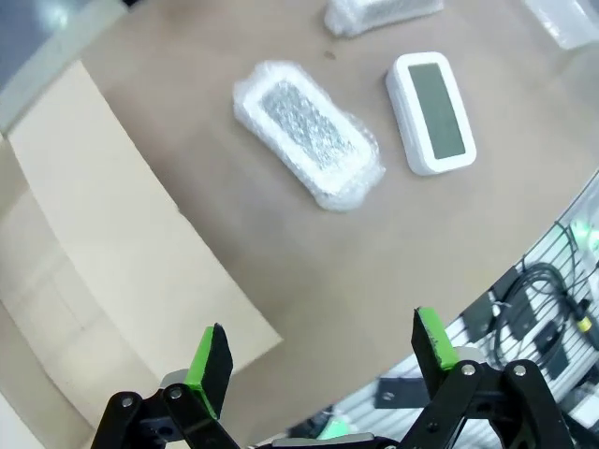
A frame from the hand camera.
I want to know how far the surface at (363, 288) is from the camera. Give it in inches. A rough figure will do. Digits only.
14
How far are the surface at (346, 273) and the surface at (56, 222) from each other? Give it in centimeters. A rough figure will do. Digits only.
29
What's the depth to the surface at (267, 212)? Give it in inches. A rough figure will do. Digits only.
13
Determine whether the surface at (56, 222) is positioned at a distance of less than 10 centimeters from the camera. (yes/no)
no
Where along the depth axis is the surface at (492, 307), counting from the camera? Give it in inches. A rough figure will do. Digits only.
19
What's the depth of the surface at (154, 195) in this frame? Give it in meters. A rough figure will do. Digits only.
0.25
